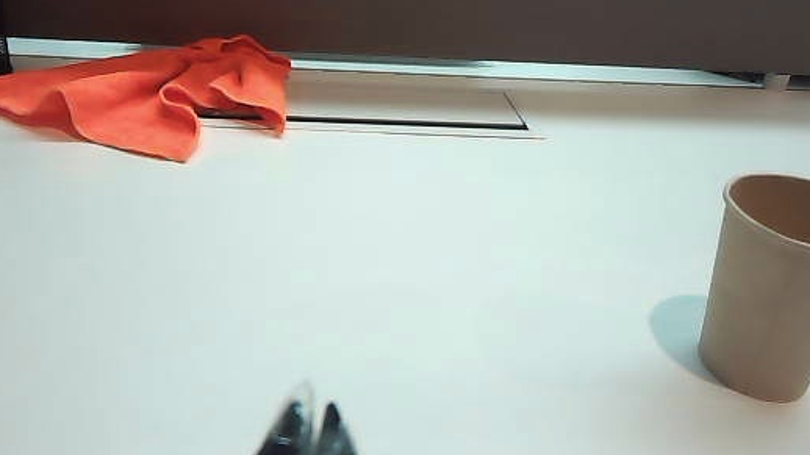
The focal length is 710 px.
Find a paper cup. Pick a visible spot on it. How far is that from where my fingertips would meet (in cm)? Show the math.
Where the fingertips would meet: pixel (309, 432), depth ≈ 9.5 cm
Paper cup: pixel (788, 286), depth ≈ 31.0 cm
Forward = object depth - fingertip depth = 31.0 - 9.5 = 21.5 cm
Right of the fingertips ≈ 18.7 cm
Down from the fingertips ≈ 2.3 cm
Straight-line distance = sqrt(forward^2 + right^2 + down^2) = sqrt(21.5^2 + 18.7^2 + 2.3^2) = 28.6 cm
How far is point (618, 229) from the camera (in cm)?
48.0
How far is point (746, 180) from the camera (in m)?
0.354
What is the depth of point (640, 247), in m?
0.461
